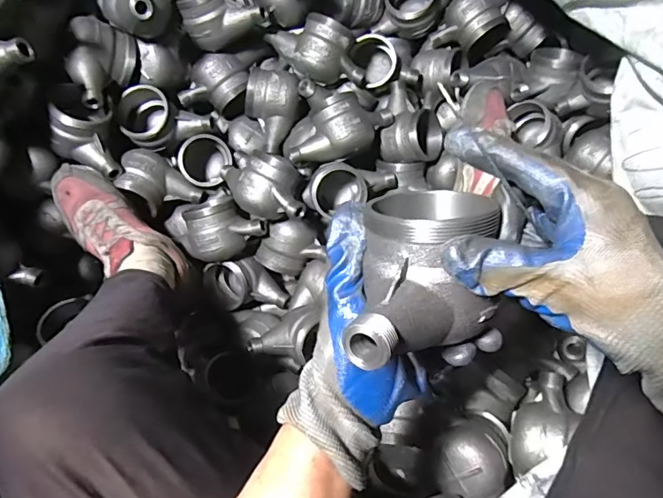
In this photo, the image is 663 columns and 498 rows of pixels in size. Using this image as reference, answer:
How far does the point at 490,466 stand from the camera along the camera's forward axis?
49.1 centimetres

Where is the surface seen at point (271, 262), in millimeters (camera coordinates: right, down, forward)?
(-89, 21, 716)

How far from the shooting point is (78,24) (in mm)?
610

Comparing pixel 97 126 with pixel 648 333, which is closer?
pixel 648 333

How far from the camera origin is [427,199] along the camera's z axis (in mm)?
300

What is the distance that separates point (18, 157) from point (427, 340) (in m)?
0.593

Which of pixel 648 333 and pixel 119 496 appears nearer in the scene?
pixel 648 333

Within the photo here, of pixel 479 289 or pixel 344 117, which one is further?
pixel 344 117

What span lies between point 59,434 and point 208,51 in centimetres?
57.5

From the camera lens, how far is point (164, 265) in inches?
24.09

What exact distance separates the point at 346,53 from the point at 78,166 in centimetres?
40.4

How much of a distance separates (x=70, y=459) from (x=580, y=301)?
0.289m

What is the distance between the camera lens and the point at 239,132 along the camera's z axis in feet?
2.515

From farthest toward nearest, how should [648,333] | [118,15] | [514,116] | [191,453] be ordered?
[514,116]
[118,15]
[191,453]
[648,333]

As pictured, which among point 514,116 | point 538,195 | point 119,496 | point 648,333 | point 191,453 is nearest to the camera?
point 648,333

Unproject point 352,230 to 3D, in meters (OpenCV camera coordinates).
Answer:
(0.013, -0.012, 0.297)

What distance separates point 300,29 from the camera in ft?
2.319

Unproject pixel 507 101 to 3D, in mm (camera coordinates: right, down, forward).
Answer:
(271, -227, 739)

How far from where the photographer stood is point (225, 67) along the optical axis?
0.710m

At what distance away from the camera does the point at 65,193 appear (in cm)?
61.9

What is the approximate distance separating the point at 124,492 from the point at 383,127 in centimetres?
58.7

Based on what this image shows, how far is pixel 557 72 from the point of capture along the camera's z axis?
0.719 metres

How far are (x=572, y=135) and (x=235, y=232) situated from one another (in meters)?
0.537
